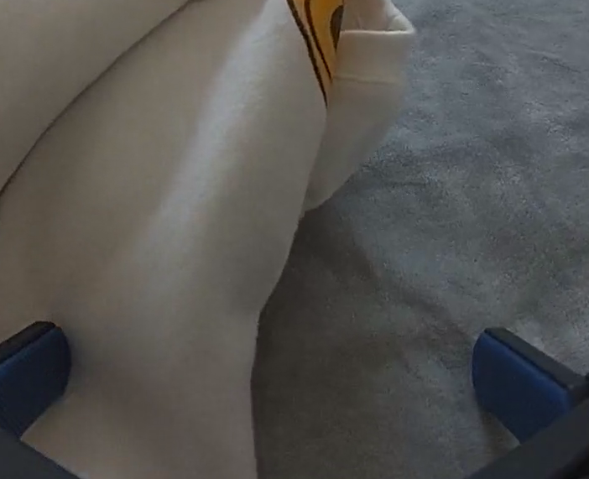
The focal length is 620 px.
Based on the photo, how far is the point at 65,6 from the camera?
0.113 meters

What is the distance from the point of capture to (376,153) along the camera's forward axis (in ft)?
0.608

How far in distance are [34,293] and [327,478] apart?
0.076 meters

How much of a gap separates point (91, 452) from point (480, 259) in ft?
0.358

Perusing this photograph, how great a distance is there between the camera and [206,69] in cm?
12.4

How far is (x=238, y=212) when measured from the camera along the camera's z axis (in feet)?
0.361

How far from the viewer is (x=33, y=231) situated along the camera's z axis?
0.123m

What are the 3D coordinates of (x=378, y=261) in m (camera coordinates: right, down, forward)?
(0.022, 0.006, 0.166)

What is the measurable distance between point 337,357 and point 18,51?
10.1 centimetres

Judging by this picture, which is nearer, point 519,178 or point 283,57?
point 283,57

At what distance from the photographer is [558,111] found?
18.9 cm

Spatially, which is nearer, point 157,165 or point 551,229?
point 157,165

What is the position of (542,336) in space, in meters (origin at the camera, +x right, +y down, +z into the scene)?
(0.064, 0.026, 0.150)

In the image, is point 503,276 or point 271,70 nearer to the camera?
point 271,70

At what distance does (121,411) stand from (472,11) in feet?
0.614

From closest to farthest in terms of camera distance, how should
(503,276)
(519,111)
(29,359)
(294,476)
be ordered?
1. (29,359)
2. (294,476)
3. (503,276)
4. (519,111)

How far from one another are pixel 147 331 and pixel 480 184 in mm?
109

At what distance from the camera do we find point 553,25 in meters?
0.212

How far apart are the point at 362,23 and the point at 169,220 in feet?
0.204

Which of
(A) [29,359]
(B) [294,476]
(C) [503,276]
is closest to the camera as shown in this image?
(A) [29,359]

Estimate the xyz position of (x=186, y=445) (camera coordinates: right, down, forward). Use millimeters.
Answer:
(-20, 39, 113)

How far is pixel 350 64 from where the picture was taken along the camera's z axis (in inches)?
5.04

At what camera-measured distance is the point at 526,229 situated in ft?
0.549
